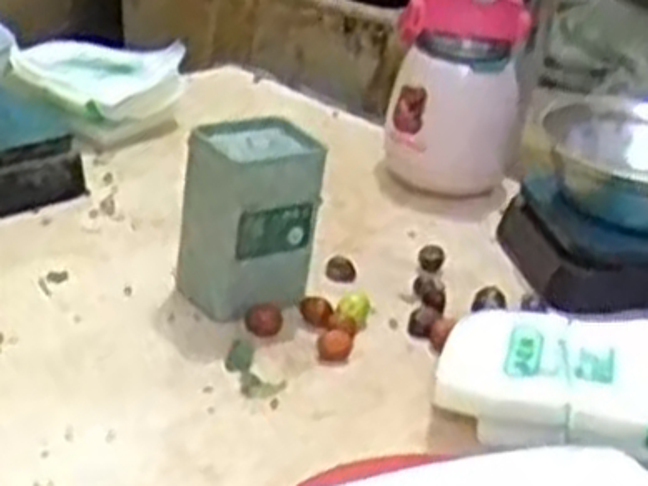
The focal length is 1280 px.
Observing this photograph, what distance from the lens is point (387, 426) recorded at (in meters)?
0.779

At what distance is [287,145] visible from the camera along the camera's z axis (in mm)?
875

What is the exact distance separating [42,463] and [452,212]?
0.531 m

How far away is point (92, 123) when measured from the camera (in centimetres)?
113.8

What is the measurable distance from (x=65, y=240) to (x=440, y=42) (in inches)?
14.50

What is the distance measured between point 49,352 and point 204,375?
98mm

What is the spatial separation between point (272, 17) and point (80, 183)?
0.932 metres

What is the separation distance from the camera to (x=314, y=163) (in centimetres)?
87.9

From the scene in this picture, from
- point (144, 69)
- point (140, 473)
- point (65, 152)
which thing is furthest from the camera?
point (144, 69)

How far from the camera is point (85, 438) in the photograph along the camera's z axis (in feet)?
2.406

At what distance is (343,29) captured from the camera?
1873 mm

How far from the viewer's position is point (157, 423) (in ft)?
2.474

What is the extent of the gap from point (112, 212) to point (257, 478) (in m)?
0.393

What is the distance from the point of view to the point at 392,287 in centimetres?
96.1

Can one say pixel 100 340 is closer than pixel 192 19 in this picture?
Yes

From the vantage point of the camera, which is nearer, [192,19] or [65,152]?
[65,152]

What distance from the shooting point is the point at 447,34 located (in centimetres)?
110.5

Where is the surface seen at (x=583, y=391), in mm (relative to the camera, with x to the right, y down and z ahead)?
(158, 91, 768)

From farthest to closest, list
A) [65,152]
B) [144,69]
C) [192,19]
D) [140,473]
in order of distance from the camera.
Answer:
1. [192,19]
2. [144,69]
3. [65,152]
4. [140,473]

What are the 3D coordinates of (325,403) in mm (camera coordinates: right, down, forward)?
(1, 99, 787)

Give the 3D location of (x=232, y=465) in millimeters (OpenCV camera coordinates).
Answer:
(-51, 124, 713)

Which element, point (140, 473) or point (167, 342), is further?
point (167, 342)

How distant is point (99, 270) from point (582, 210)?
1.214 ft
